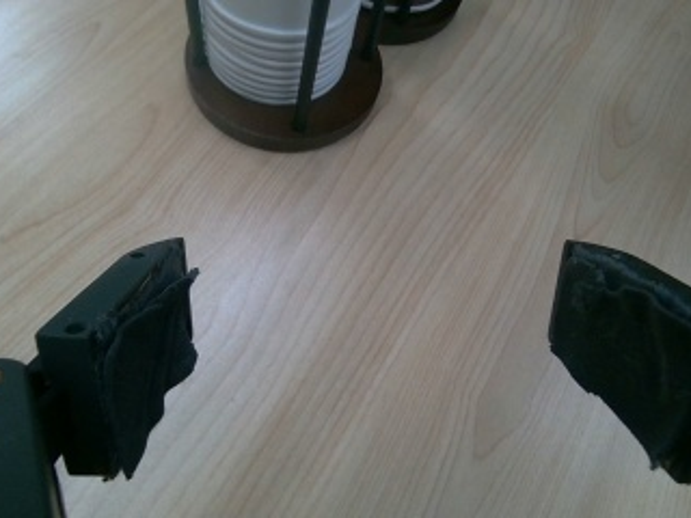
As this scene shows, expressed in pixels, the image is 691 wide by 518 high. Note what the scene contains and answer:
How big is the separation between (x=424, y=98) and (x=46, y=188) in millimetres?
205

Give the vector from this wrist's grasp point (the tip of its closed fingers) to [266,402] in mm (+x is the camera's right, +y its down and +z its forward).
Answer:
(-38, 53, 80)

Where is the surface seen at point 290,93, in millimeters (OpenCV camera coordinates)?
(-28, -82, 230)

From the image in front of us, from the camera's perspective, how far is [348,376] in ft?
0.667

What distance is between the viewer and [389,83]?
0.274 metres

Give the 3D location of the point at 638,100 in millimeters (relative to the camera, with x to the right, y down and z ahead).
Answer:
(185, -101, 304)

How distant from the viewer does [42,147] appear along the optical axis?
21.9 centimetres

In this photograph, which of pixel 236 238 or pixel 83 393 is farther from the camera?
pixel 236 238

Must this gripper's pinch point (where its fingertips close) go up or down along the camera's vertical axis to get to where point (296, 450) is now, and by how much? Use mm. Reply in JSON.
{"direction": "down", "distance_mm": 71}

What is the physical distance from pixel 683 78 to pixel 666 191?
0.324 feet

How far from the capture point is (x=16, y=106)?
0.225 meters

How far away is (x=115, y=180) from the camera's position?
0.220 meters

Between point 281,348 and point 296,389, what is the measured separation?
1.9 centimetres

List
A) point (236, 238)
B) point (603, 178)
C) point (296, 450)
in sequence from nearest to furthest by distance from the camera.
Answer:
point (296, 450) < point (236, 238) < point (603, 178)

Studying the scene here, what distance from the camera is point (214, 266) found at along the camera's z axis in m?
0.212

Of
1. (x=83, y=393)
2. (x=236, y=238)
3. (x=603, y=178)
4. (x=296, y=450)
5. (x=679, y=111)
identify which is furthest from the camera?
(x=679, y=111)

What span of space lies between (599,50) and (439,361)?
24.6 cm

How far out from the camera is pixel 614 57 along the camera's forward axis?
316 mm

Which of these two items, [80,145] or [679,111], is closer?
[80,145]

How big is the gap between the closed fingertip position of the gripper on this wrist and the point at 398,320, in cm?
10.9

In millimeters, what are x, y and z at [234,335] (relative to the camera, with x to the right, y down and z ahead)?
(-49, 33, 201)

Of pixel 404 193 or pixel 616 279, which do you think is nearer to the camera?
pixel 616 279

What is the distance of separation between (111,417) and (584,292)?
78mm

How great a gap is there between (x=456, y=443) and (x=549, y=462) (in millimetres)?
42

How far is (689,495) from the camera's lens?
0.693ft

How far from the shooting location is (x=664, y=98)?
1.012 ft

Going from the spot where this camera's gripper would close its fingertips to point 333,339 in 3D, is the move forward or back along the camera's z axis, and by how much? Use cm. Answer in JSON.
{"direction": "forward", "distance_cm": 9.6}
